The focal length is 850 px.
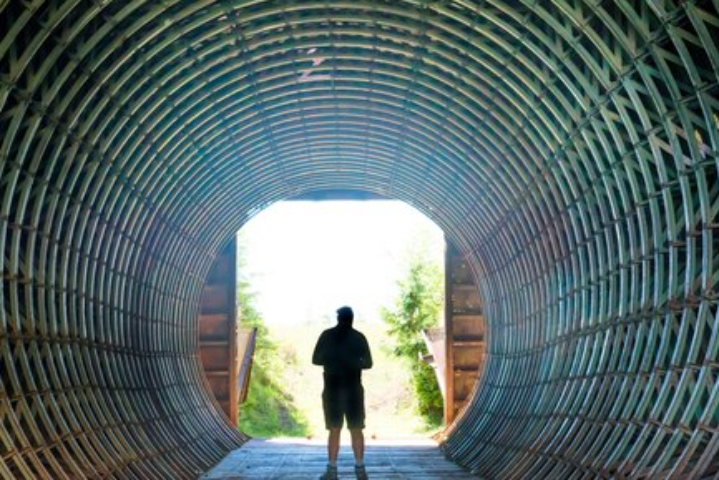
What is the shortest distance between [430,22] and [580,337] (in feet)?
16.2

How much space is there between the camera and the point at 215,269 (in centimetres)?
2428

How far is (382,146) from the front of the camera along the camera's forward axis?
717 inches

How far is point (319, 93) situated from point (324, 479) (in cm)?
695

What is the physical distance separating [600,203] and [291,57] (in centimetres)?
551

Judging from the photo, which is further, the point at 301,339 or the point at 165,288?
the point at 301,339

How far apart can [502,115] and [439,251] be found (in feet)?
102

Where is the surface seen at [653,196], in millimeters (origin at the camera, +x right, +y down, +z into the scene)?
(3272, -481, 9428)

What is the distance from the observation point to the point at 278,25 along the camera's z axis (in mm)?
11877

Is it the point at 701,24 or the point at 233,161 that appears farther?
the point at 233,161

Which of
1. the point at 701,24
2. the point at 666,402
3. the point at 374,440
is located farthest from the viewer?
the point at 374,440

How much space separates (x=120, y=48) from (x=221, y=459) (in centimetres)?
936

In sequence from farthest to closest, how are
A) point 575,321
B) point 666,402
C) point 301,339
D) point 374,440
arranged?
1. point 301,339
2. point 374,440
3. point 575,321
4. point 666,402

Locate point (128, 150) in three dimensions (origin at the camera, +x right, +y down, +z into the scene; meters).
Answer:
(-3.36, -1.30, 12.34)

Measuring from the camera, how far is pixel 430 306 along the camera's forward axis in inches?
1385

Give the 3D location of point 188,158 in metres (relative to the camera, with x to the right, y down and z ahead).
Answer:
(-3.02, -1.44, 14.98)

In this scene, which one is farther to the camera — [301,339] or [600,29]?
[301,339]

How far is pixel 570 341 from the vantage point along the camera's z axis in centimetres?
1274

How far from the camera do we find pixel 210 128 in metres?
14.5

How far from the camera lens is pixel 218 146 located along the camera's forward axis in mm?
15734

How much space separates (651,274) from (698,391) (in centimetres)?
248

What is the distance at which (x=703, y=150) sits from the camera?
8515 millimetres

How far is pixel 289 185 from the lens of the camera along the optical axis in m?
21.9
